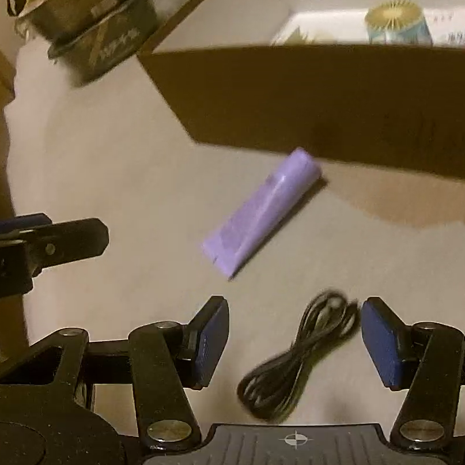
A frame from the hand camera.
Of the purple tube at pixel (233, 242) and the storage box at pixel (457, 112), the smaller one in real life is the purple tube.
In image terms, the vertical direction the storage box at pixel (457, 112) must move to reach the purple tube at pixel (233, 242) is down.
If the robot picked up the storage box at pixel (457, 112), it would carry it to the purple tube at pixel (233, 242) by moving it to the left in the frame.
